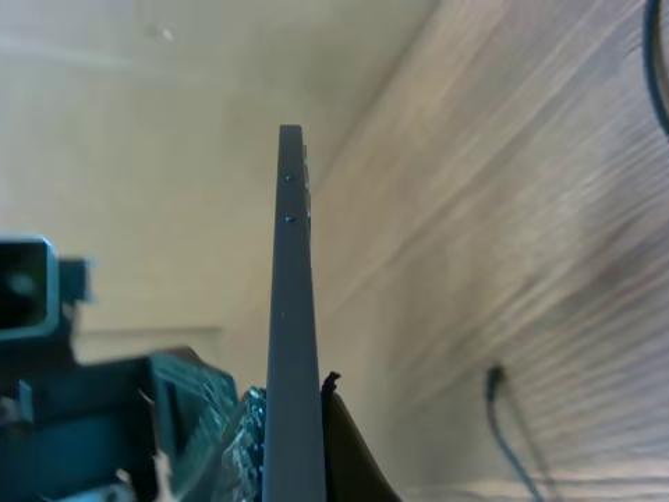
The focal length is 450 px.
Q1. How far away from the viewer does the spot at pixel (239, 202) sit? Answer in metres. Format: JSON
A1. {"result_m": 0.617}

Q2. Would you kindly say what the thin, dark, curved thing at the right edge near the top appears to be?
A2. A cable or cord

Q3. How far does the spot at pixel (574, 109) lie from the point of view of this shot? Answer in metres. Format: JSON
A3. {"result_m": 0.296}

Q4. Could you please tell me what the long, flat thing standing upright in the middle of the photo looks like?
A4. A dark grey, narrow bar

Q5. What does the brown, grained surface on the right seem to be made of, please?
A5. It seems to be made of wood or a wood-look material.

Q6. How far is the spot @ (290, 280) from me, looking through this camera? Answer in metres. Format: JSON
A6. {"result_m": 0.098}

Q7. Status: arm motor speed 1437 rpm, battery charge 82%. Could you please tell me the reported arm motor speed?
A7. The arm motor speed is 1437 rpm.

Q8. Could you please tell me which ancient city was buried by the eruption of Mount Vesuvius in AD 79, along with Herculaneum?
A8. Pompeii

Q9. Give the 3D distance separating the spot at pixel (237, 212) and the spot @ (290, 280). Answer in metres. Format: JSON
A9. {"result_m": 0.557}

